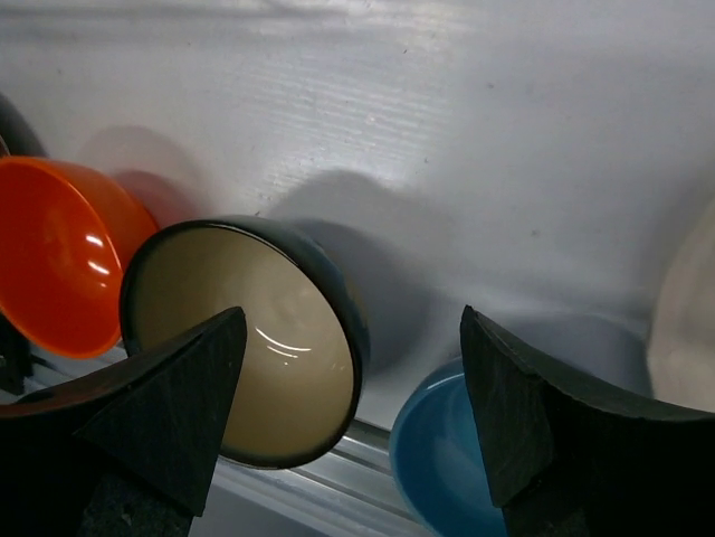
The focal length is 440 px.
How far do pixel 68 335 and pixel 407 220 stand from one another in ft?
0.685

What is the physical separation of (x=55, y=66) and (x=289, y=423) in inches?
9.85

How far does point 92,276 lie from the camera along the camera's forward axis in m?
0.271

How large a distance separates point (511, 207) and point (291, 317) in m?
0.132

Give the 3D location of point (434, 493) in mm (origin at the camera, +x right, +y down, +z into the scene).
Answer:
(35, 119, 228)

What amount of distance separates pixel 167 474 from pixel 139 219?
0.615 feet

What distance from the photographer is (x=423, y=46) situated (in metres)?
0.192

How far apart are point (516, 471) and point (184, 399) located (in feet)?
0.245

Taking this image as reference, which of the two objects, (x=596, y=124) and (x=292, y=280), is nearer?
(x=596, y=124)

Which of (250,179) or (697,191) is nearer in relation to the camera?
(697,191)

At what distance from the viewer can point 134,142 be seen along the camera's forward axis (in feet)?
0.845

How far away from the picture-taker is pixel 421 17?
18.9 cm

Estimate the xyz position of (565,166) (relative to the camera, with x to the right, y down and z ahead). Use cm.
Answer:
(8.7, -4.3, 18.9)

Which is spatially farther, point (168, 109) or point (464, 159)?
point (168, 109)

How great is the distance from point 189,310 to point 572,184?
19.3 cm

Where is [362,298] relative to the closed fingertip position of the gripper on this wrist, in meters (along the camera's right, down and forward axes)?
(0.003, -0.001, 0.091)

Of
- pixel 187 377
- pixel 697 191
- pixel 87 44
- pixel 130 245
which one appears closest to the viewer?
pixel 187 377

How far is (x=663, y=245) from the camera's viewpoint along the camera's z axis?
0.611ft

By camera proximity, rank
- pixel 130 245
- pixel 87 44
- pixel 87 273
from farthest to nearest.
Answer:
1. pixel 87 273
2. pixel 87 44
3. pixel 130 245

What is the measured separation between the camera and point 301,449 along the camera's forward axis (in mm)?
206

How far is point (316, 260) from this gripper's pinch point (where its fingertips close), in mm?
40

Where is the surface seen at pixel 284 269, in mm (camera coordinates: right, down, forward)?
(-45, 2, 243)

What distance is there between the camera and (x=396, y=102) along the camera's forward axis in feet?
0.668

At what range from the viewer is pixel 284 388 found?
0.749 feet

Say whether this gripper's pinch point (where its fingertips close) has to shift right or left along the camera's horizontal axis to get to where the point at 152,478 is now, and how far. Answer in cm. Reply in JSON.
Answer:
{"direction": "left", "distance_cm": 3.7}

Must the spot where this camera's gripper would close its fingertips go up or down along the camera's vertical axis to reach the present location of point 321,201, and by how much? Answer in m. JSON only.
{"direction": "up", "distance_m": 0.052}

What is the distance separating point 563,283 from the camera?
20.4cm
